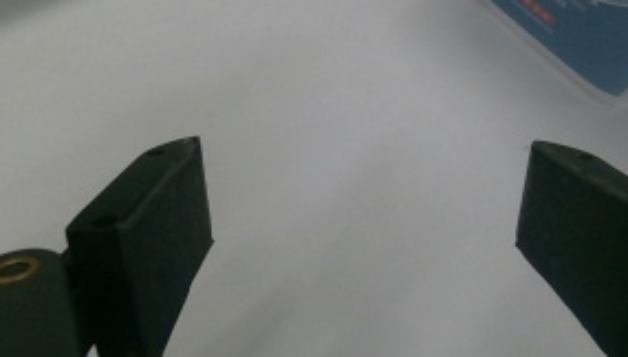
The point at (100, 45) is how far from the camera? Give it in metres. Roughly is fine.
0.19 m
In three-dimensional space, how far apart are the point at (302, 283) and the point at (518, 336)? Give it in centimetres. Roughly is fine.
7 cm
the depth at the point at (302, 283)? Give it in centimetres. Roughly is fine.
16 cm
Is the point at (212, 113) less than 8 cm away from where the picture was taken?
no
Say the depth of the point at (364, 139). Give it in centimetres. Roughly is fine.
19 cm
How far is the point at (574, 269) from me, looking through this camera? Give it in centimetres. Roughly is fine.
9 cm
